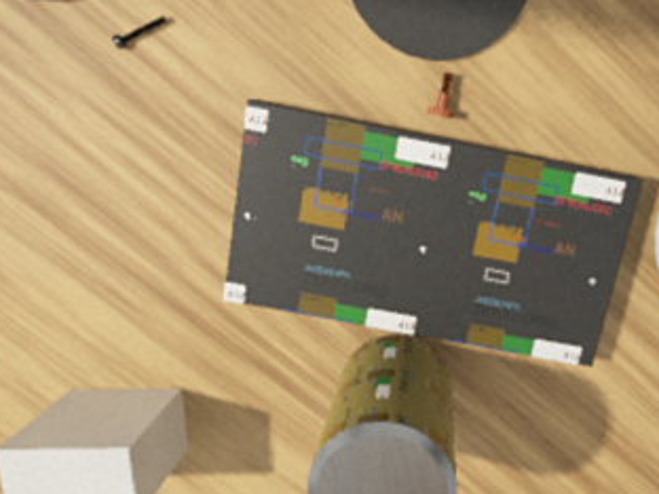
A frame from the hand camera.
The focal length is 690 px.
- Camera distance of the can seen at (387, 450), in mm? Tell me briefly.
- About 293 mm from the camera.
- How far is the spot at (581, 315) from where the picture was taken, in mm? Tell me briefly.
- The spot at (581, 315) sits about 369 mm away.
- How far apart, point to point, are the bolt seen at (442, 100) and the can seen at (387, 450), in mm? Tell me briefly.
- Roughly 184 mm in a straight line.
- So how far away from us is the bolt seen at (442, 100) in this picture, in mm? Tell me briefly.
- It's 368 mm away.
- From where the camera is, is the box seen at (425, 233) the more distant one compared to the spot at (364, 482)?
- Yes.
- Find the real distance, not the image one, between the spot at (119, 169) and the box seen at (425, 233). Report lengths in mm. Tell me briefly.
- Roughly 174 mm.
- Any idea how far the spot at (364, 482) is from the spot at (186, 311), in mm? Tell me briefly.
- 172 mm
- Distance of the spot at (537, 457) from the lens, in mm? Tell me briefly.
- Depth: 412 mm.
